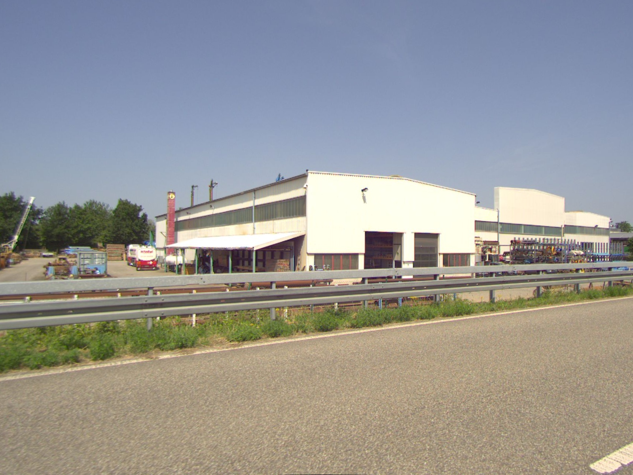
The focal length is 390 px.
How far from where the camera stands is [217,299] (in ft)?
19.7

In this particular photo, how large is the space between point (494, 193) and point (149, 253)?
50541 mm

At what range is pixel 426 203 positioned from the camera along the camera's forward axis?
119 ft

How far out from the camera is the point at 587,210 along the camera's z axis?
7504cm

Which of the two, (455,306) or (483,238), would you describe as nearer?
(455,306)

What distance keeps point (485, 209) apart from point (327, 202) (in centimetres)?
3560

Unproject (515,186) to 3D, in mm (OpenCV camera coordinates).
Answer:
(31419, -7792, 60941)

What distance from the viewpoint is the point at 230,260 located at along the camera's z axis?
37530 millimetres

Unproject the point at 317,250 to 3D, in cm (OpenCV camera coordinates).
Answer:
(11, 96, 2973)

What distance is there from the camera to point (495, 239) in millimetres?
55939

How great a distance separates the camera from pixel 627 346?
17.5 feet

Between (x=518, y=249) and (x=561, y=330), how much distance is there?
5243cm

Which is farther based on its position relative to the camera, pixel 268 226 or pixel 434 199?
pixel 434 199

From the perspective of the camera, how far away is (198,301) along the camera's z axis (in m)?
5.90

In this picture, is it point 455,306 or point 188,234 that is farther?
point 188,234

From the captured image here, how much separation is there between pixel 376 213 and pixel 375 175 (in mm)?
3111

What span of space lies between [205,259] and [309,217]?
16.2m

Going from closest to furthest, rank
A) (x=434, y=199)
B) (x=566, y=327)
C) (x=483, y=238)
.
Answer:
(x=566, y=327) < (x=434, y=199) < (x=483, y=238)

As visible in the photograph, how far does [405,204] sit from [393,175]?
2.78 metres

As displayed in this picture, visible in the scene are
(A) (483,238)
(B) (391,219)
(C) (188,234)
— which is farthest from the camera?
(A) (483,238)

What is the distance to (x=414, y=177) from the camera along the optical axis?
35.3 metres

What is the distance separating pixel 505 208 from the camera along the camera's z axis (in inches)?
2338

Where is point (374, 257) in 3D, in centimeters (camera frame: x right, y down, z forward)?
(585, 197, 3939)
